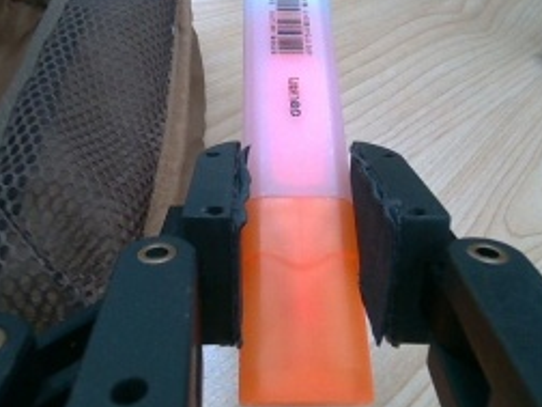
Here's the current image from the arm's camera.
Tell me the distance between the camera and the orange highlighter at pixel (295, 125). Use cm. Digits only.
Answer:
10.7
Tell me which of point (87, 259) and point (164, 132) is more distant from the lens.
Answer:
point (164, 132)
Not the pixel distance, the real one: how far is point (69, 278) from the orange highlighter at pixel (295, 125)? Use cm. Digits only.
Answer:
7.4
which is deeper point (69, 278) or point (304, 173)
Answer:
point (69, 278)
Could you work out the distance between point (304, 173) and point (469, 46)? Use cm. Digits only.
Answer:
25.4
